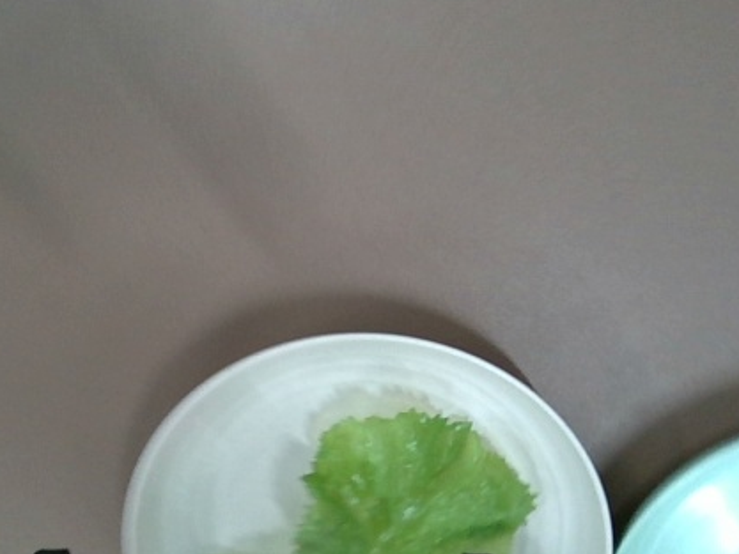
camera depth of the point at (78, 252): 12.4in
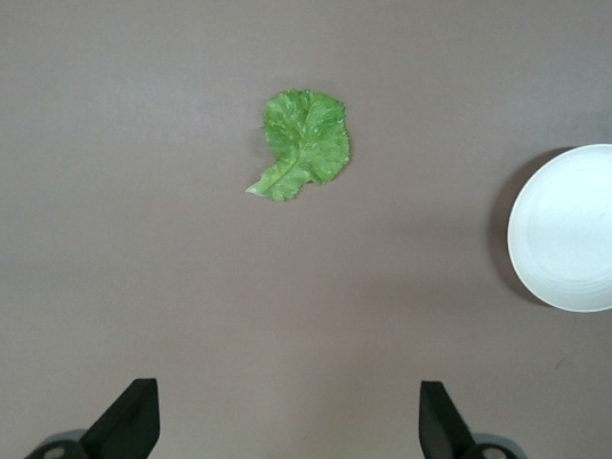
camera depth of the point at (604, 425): 25.6in
